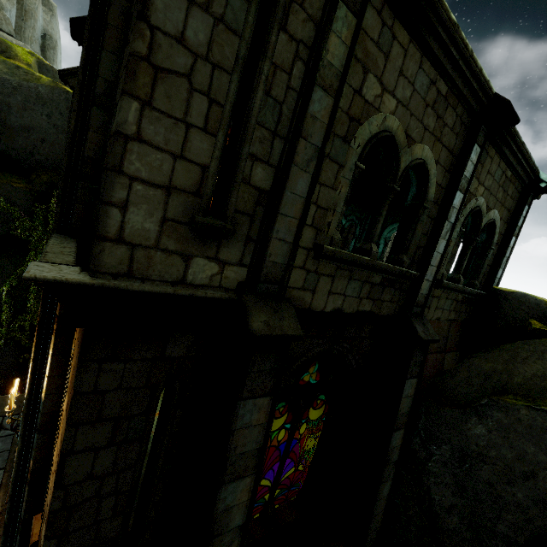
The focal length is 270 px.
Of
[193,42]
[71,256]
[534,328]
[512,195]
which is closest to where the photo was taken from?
[193,42]

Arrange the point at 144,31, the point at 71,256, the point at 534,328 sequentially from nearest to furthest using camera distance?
the point at 144,31, the point at 71,256, the point at 534,328

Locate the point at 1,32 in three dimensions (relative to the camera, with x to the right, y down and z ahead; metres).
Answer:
(-15.31, -13.58, 15.38)

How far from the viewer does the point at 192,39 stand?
2.44 metres

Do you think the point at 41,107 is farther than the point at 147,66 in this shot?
Yes

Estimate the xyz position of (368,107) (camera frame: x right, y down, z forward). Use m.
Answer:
(1.26, -2.20, 3.62)

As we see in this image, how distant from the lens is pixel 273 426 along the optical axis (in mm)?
9258

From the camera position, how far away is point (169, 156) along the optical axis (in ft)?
8.48

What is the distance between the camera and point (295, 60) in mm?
3021

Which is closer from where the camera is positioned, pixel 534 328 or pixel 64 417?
pixel 64 417

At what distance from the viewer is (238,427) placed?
337cm

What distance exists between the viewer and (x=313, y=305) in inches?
160

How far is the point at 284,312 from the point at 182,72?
273cm

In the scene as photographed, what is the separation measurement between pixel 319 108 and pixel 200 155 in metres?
1.57

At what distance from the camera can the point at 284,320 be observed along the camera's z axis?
3459 millimetres

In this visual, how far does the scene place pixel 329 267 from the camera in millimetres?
4051

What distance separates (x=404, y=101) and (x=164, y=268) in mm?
4049

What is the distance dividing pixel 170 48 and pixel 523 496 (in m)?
8.21

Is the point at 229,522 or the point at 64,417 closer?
the point at 64,417

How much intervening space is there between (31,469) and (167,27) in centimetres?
625

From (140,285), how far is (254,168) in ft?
5.75

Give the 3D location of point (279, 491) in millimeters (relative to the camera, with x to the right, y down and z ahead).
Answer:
(127, 4981, 6238)

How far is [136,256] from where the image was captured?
8.75ft
